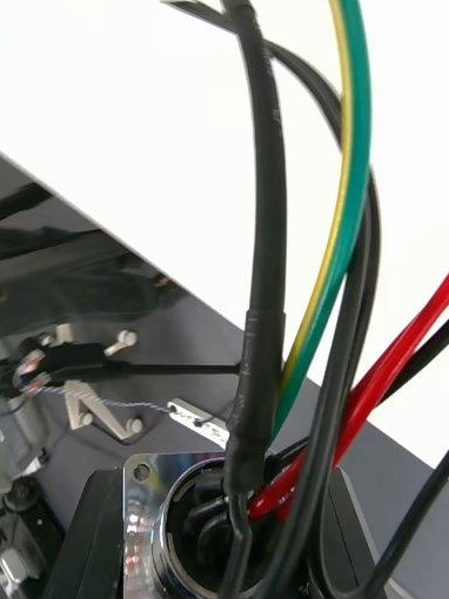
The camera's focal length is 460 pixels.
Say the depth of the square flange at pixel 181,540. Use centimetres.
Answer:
9 cm
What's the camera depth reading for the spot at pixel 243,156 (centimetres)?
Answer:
39 cm
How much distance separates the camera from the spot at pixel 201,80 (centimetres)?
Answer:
40 cm
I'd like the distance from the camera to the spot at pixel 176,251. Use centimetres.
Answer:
48 cm
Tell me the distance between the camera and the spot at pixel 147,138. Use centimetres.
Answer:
46 cm
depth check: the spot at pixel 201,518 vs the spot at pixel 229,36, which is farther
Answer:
the spot at pixel 229,36
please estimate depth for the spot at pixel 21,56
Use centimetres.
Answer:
58 cm
